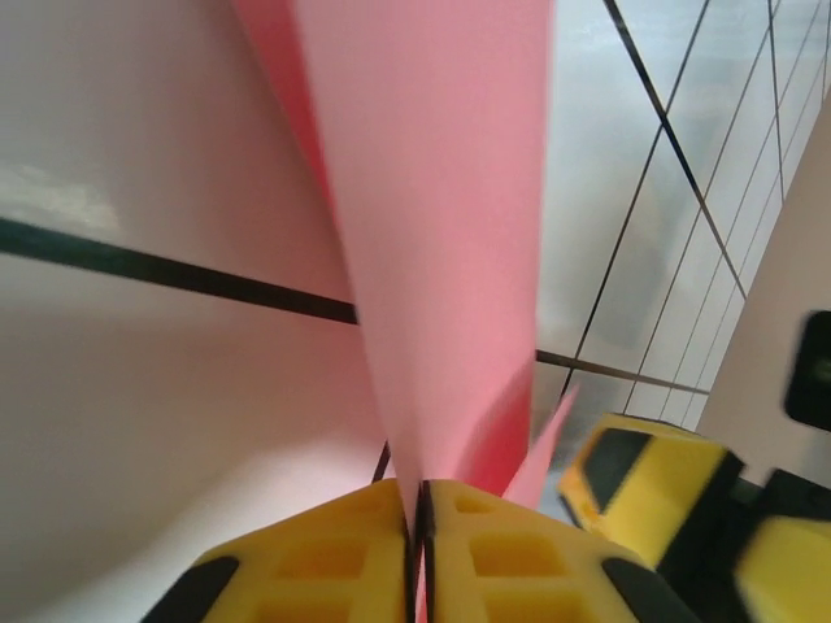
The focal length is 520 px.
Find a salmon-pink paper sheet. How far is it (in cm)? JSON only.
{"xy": [429, 90], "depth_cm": 9.4}
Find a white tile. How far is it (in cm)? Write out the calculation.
Position in the image: (688, 292)
Endpoints: (656, 377), (711, 231)
Size in pixels = sqrt((711 - 656)^2 + (377 - 231)^2) = 156 px
Real size ≈ 9.5 cm
Depth = focal length * real size / size in pixels = 520 * 9.5 / 156 = 31.7 cm
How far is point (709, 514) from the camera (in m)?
0.175
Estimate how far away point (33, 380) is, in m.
0.064
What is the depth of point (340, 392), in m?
0.107
